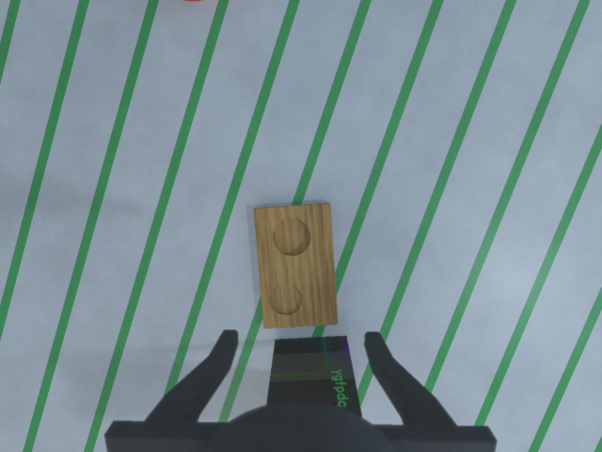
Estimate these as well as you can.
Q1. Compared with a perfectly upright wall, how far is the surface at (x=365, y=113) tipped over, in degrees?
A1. 90

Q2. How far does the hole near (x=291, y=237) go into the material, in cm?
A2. 0.8

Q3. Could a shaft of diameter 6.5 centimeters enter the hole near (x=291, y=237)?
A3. No.

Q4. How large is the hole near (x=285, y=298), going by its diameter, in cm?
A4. 3.1

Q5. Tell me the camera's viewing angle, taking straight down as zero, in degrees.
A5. 6

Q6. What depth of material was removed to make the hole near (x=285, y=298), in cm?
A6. 0.4

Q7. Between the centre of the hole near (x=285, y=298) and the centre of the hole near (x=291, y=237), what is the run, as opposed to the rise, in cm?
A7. 5.8

